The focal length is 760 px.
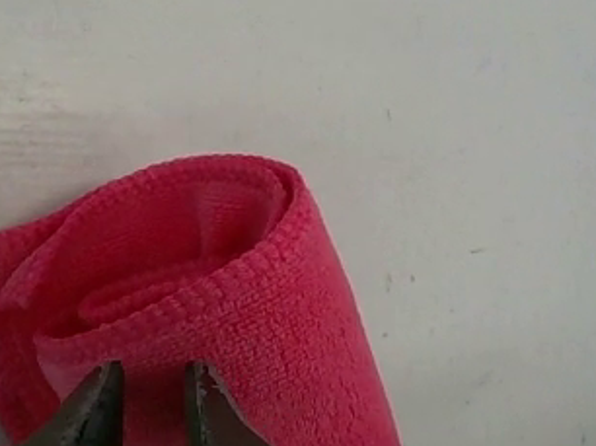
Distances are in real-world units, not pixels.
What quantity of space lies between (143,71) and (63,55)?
0.026 m

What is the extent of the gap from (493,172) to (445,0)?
0.260ft

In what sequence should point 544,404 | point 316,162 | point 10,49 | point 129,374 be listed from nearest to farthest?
point 129,374 → point 10,49 → point 316,162 → point 544,404

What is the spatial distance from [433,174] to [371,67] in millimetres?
55

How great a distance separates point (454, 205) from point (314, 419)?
7.60 inches

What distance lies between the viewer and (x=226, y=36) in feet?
0.806

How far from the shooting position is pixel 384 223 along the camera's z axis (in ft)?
0.986

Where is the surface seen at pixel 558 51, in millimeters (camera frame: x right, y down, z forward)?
(129, -86, 402)

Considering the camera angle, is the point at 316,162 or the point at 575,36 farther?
the point at 575,36

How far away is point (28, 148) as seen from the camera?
7.68 inches

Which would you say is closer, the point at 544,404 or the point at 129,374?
the point at 129,374

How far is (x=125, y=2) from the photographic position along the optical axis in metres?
0.218

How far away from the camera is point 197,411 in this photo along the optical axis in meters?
0.113

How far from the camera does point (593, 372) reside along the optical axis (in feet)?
1.397

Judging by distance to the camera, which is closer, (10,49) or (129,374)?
(129,374)

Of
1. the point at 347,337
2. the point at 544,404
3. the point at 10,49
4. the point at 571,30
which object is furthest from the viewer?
the point at 571,30

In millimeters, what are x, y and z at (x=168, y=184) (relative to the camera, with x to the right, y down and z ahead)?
(-31, -9, 176)

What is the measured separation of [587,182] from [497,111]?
0.091m

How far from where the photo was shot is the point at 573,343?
41.0 centimetres

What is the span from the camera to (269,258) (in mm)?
150

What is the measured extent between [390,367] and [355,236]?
2.17 inches

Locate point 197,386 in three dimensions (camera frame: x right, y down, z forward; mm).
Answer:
(-17, 27, 125)

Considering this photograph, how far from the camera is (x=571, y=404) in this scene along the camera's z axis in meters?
0.409
